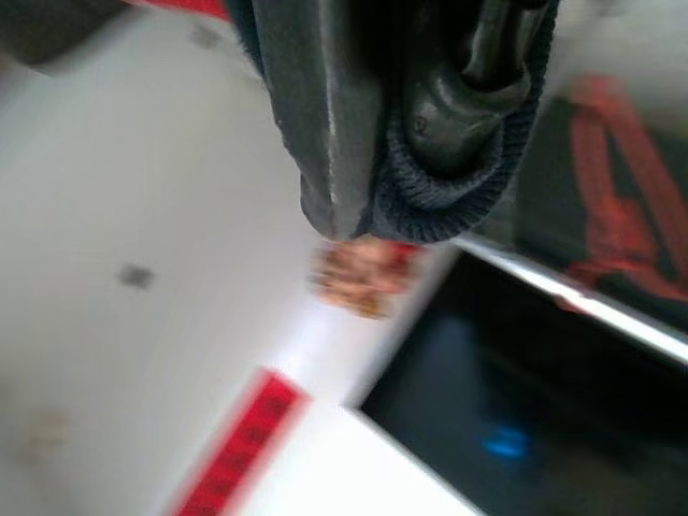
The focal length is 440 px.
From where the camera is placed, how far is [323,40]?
0.327 ft

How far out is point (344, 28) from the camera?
101mm

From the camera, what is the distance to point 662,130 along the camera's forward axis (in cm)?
87.6

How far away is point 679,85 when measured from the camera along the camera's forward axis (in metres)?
0.85

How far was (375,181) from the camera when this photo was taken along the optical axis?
0.07 meters
